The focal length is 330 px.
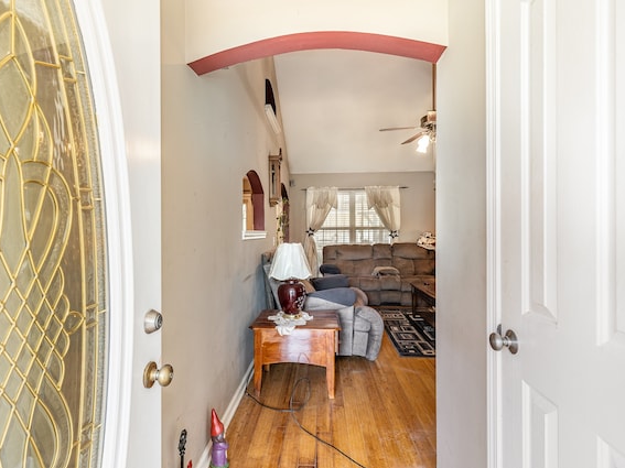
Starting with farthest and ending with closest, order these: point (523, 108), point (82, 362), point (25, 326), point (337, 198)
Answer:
1. point (337, 198)
2. point (523, 108)
3. point (82, 362)
4. point (25, 326)

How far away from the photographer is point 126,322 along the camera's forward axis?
0.64 m

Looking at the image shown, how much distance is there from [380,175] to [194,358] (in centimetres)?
612

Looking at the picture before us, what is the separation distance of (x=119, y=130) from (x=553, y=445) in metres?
1.14

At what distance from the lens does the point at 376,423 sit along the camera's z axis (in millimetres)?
2108

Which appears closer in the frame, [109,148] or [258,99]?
[109,148]

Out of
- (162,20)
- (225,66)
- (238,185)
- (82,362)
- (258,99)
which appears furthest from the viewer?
(258,99)

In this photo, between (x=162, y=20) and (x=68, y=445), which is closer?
(x=68, y=445)

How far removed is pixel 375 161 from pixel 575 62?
20.7 ft

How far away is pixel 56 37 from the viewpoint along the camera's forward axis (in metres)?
0.51

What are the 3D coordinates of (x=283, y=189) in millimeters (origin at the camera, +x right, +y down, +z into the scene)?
(-550, -831, 6148)

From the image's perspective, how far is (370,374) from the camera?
2847 millimetres

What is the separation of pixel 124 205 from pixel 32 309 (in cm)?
24

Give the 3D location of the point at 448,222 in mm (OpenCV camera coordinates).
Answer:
(592, -48, 1461)

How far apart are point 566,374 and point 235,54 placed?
1.63 meters

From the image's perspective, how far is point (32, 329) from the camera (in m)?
0.47

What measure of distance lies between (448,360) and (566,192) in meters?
0.98

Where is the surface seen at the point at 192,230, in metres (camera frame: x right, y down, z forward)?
(-0.59, -0.02, 1.57)

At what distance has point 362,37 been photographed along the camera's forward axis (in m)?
1.45

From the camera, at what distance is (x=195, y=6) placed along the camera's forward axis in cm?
147

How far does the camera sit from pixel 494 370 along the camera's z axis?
102cm

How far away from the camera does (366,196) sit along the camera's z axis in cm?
702

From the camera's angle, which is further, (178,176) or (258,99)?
(258,99)
